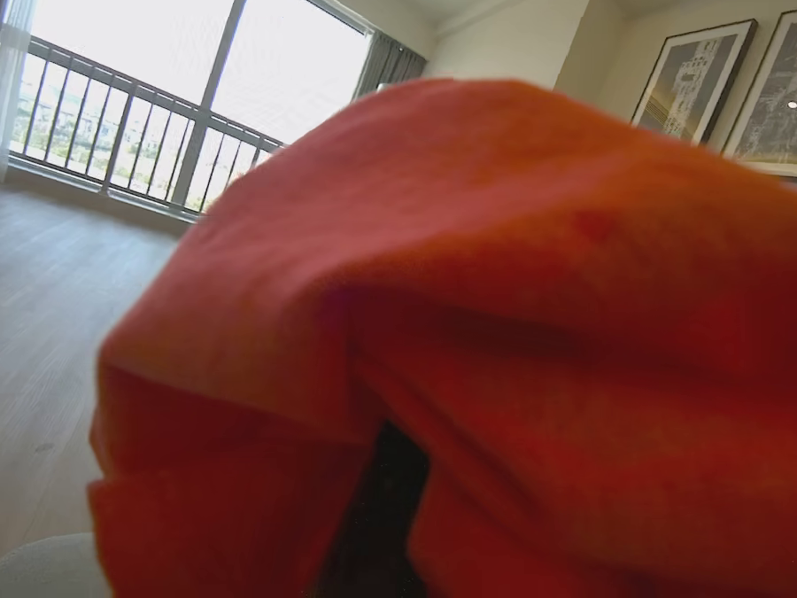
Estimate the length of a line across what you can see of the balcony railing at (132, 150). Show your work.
Physical size: about 68.7 cm
Edges: (117, 189), (159, 88)
Size in pixels = sqrt((159 - 117)^2 + (189 - 88)^2) = 109 px
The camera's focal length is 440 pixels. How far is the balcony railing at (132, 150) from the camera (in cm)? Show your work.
Distance = focal length * physical size / size in pixels = 440 * 68.7 / 109 = 277.3 cm
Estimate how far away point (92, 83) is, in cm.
253.4
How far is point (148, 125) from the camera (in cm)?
272.0
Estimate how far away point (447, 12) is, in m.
2.910
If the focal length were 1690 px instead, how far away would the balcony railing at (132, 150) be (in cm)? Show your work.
Distance = focal length * physical size / size in pixels = 1690 * 68.7 / 109 = 1065.2 cm
